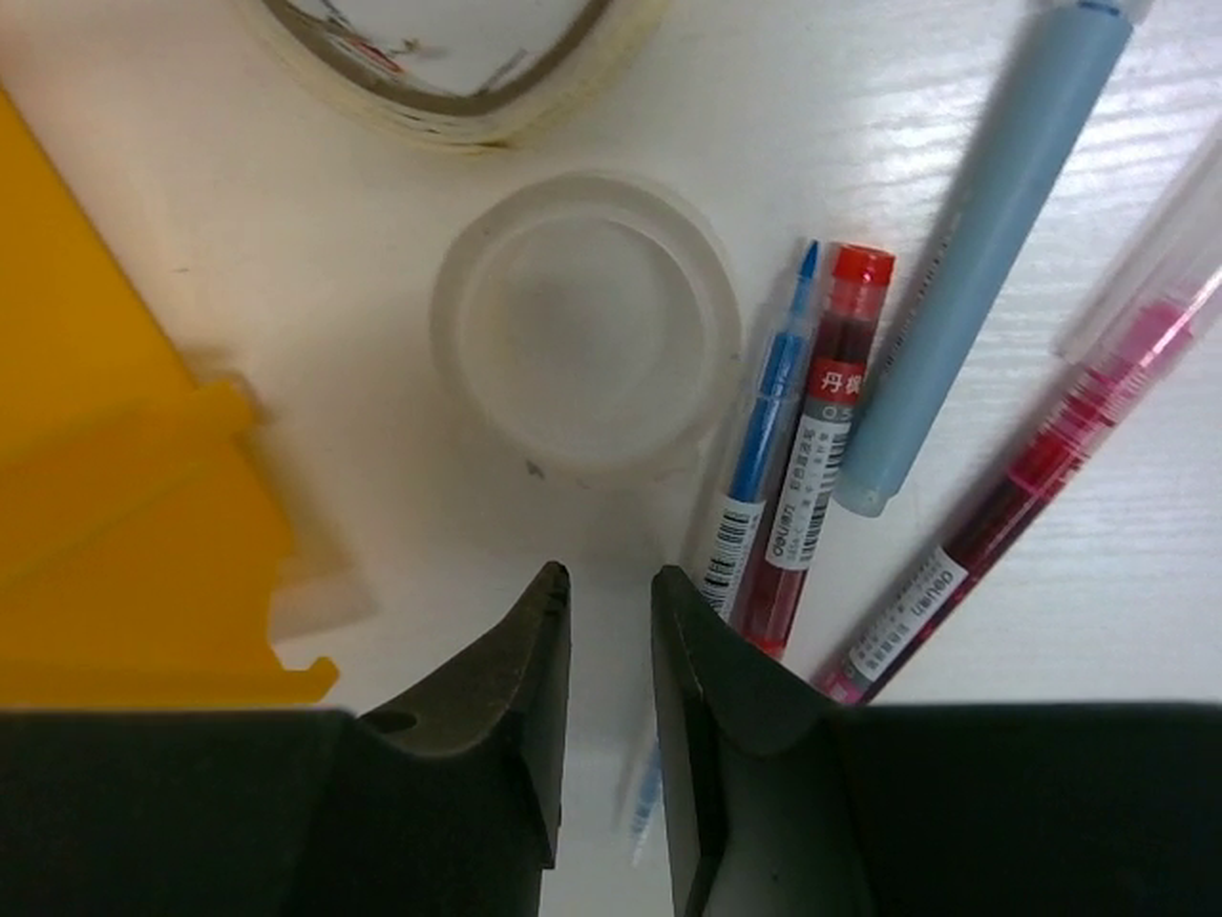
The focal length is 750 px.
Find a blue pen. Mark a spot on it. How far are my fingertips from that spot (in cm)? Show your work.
Where the fingertips would meet: pixel (610, 581), depth ≈ 14.9 cm
Blue pen: pixel (1079, 39), depth ≈ 10.3 cm
Forward = object depth − fingertip depth = 10.3 − 14.9 = -4.6 cm
Right of the fingertips ≈ 6.6 cm
Down from the fingertips ≈ -8.2 cm
Distance = √(forward² + right² + down²) = √((-4.6)² + 6.6² + (-8.2)²) = 11.5 cm
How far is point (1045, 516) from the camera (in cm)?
13.7
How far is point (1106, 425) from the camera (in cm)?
12.4
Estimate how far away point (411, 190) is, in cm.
13.2
